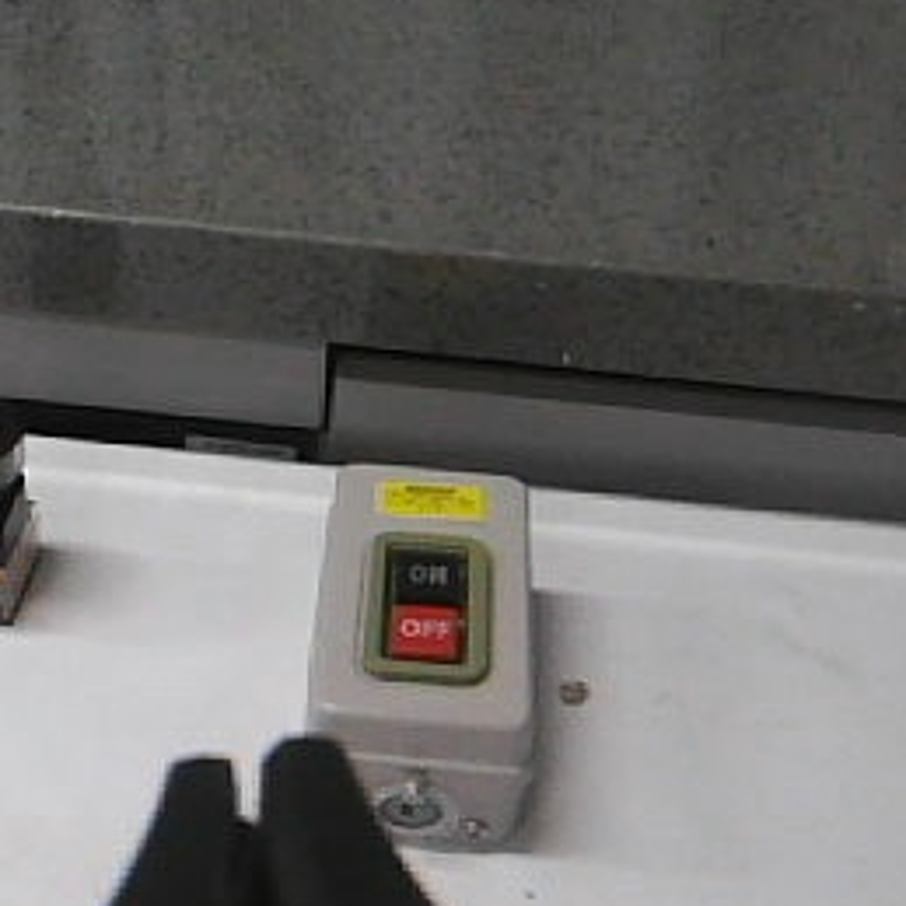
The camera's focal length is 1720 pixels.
1. What width must the gripper clear to close on the grey switch box at (418, 669) in millimeters?
57 mm
2. Need to know how long the grey switch box at (418, 669) is before moving on. Measure in millimeters.
107 mm
3. Tell me the distance from the viewpoint to the grey switch box at (418, 669). Measure in millimeters.
446 mm
